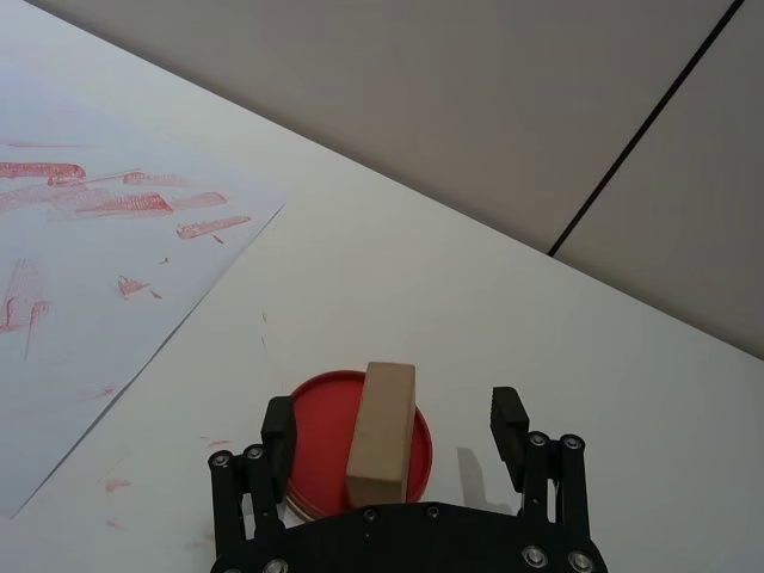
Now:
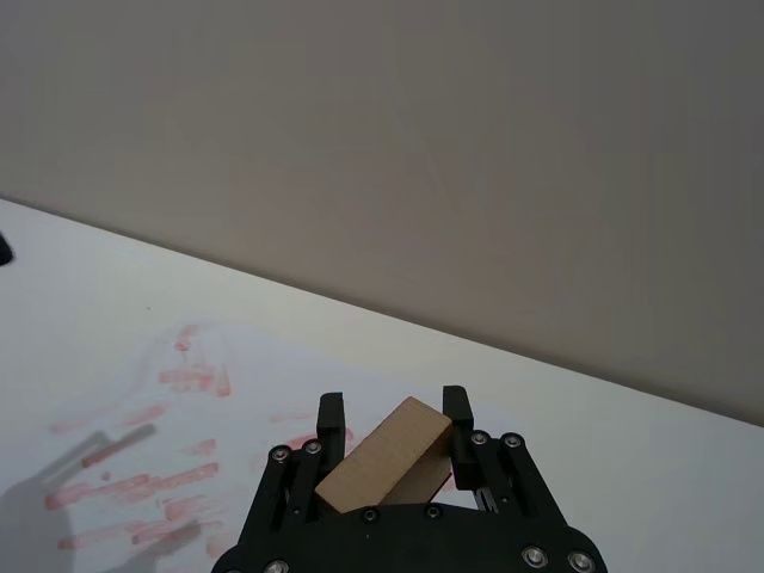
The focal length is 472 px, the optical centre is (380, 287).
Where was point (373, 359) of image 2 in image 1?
[139, 113]
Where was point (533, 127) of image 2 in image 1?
out of view
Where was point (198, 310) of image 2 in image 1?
out of view
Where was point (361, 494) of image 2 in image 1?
moved
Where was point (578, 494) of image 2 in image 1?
[330, 265]
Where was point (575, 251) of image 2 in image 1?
[383, 22]
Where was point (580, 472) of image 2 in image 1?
[340, 248]
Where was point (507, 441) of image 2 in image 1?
on the gripper
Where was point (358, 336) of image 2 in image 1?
[128, 88]
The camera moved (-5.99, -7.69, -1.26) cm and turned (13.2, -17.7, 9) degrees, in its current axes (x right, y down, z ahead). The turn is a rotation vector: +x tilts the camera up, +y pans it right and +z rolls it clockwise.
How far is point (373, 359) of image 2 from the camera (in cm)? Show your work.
Same point in image 1: (139, 113)
Lens distortion: small
Corrected for the turn = (139, 113) rotated by (-13.2, 17.7, -9) degrees = (296, 263)
Disparity in y = 263 − 359 = -96 px
Pixels from centre = 263 − 287 = -24 px
Depth = (focal length × move down − pixels from centre × move ahead) / disparity = (472 × (-7.69) − (-24) × (-1.26)) / (-96) = (-3629.68 − 30.24) / (-96) = -3659.92 / (-96) = 38.1 cm
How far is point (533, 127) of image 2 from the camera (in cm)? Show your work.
Same point in image 1: out of view, so can't triangulate
Estimated depth ≈ 28.9 cm
